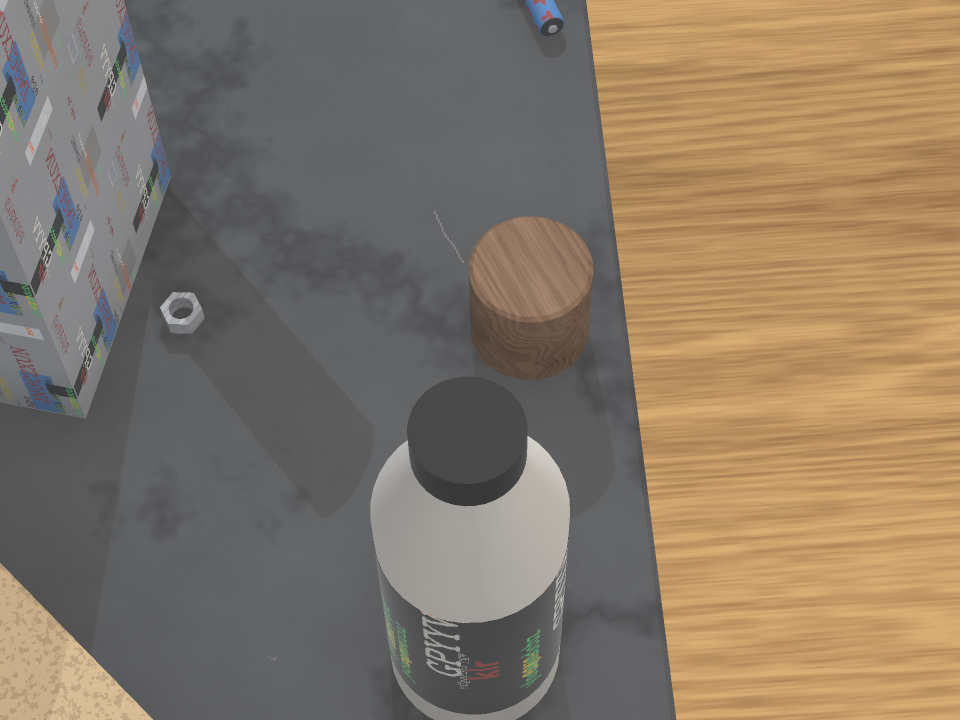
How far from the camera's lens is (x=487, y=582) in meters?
0.497

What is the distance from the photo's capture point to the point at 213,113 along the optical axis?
2.330ft

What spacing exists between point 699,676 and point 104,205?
36.00 inches

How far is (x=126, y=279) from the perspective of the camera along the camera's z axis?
665 millimetres

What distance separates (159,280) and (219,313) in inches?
1.03

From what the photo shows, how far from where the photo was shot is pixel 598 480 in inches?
25.02

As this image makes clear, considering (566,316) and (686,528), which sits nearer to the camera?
(566,316)

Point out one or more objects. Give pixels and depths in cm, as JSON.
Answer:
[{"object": "nut", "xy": [179, 303], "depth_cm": 66.7}]

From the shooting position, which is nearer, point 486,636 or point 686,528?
point 486,636

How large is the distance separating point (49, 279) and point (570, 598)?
0.194 m

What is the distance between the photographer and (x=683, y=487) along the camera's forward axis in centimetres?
152.0

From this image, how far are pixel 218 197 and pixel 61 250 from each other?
0.108 metres

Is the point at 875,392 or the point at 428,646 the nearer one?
the point at 428,646

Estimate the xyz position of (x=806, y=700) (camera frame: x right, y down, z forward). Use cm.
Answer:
(24.6, 25.7, 143.3)

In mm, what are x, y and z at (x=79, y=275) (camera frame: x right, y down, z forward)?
(-129, -27, 614)

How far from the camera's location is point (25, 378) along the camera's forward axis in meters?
0.630

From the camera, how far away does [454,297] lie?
0.671m

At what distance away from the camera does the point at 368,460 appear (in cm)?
64.0
